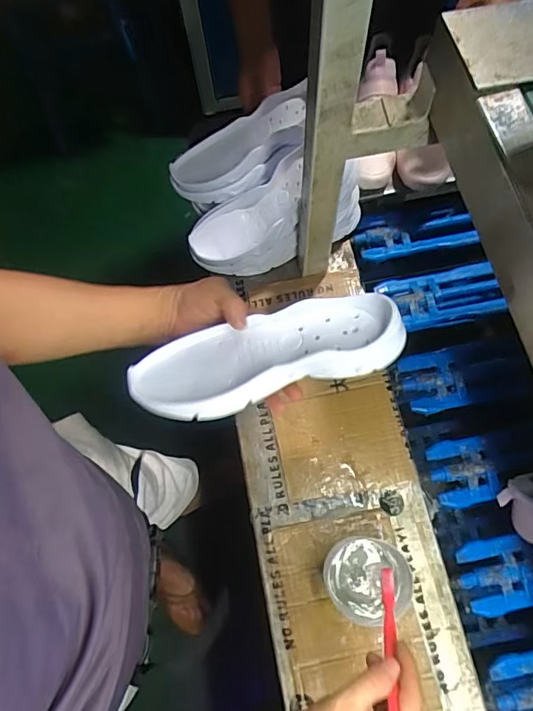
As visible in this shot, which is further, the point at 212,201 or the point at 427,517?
the point at 212,201

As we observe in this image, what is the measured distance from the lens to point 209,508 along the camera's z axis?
1.33 meters

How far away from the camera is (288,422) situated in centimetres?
68.8

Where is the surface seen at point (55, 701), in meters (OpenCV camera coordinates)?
(-0.132, 0.217, 0.301)

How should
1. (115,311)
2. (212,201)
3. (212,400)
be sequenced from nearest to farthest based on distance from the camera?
1. (212,400)
2. (115,311)
3. (212,201)

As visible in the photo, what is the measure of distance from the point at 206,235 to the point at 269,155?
0.15 metres

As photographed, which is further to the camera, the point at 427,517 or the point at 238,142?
the point at 238,142

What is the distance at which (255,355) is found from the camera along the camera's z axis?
499 mm

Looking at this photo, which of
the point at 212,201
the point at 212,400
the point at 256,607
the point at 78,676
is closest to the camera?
the point at 78,676

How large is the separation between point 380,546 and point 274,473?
0.549ft

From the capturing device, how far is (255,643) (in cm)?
130.1

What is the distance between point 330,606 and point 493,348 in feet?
1.60

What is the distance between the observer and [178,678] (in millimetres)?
1295

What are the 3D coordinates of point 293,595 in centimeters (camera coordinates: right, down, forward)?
(3.4, 30.6, 61.3)

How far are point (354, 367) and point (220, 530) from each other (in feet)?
3.31

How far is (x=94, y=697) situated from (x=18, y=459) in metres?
0.18

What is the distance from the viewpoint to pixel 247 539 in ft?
4.39

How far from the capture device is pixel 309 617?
60.3 centimetres

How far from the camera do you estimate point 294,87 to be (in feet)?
2.33

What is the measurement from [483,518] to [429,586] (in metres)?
0.29

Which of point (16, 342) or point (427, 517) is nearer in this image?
point (16, 342)

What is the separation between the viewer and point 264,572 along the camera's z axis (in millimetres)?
627

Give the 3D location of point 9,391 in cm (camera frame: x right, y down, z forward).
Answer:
(-17.6, 2.5, 32.8)
